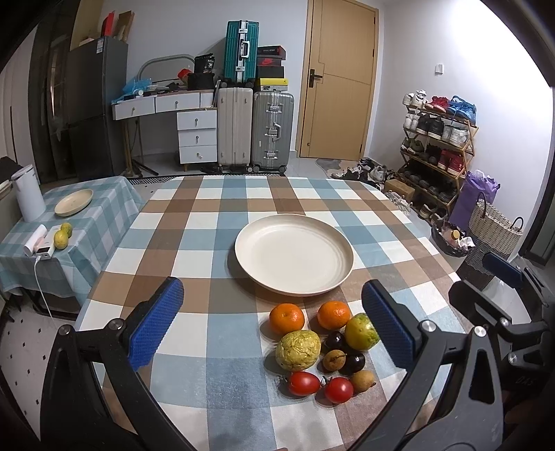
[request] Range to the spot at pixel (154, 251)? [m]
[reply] 0.39
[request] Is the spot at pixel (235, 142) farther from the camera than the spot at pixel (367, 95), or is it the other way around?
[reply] spot at pixel (367, 95)
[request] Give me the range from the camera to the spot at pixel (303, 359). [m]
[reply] 0.21
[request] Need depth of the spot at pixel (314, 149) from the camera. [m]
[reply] 2.82
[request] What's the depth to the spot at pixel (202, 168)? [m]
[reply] 2.13
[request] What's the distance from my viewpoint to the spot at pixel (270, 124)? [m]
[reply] 1.88
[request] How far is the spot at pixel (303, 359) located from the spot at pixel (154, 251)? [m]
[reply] 0.35
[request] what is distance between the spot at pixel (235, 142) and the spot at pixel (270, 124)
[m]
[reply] 0.38
